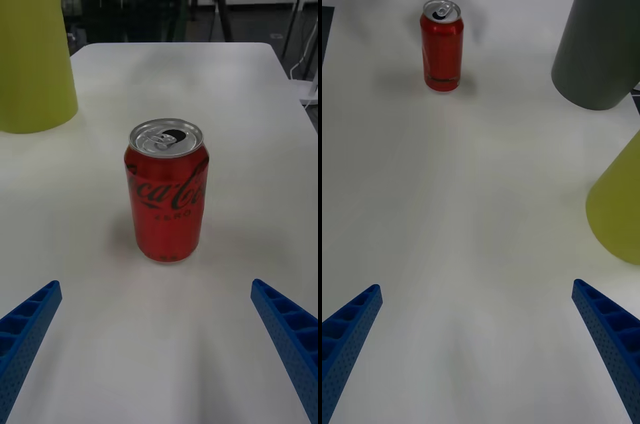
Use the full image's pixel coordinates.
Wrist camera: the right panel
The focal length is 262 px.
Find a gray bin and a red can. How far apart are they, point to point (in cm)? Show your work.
Gray bin: pixel (598, 60), depth ≈ 42.8 cm
Red can: pixel (442, 46), depth ≈ 37.1 cm
Gap in the image plane ≈ 25.2 cm
Depth gap = 42.8 − 37.1 = 5.7 cm
Straight-line distance = √(gap in the image plane² + depth gap²) = √(25.2² + 5.7²) = 25.8 cm
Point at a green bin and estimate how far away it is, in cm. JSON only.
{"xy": [616, 205], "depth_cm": 34.5}
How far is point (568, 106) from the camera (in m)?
0.51
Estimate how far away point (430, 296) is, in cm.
31.7
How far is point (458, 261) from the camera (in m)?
0.34
